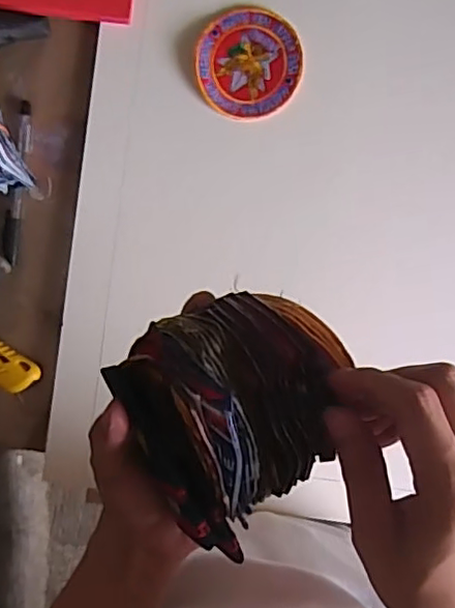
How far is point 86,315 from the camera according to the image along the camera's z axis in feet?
1.845

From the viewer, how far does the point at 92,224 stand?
557 millimetres

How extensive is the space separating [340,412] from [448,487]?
0.059m

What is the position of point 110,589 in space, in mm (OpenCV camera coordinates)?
(-69, 167, 356)

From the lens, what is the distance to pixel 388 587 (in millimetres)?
267

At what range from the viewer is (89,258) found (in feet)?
1.834

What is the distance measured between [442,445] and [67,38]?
0.476 m

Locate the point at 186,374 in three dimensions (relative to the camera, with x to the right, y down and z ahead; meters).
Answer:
(-0.019, 0.032, 0.281)

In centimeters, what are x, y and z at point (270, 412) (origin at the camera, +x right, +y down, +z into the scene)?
(2.0, 5.1, 28.8)

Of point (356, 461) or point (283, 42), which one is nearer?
point (356, 461)

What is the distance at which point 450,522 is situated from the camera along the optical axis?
0.241m

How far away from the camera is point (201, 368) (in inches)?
10.92

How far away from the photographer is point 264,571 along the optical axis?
0.406 m

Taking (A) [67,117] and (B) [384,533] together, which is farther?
(A) [67,117]

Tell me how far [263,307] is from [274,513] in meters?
0.288

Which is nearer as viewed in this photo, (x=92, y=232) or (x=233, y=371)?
(x=233, y=371)

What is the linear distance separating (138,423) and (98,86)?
1.169 ft

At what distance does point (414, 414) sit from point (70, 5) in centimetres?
46.4

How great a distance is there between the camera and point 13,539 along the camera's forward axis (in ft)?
4.264

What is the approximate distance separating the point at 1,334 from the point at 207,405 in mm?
348

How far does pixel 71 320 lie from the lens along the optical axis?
56.1 cm
